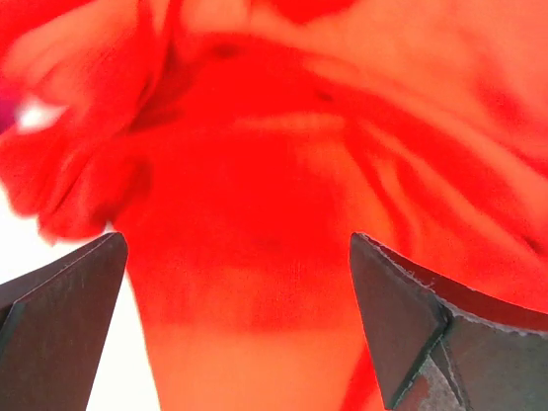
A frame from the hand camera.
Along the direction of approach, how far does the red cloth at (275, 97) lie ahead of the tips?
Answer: 2.4 in.
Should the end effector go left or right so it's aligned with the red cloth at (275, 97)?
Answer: Right.
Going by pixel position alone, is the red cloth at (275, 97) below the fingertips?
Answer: No.
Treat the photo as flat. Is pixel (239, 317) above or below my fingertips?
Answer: Below.
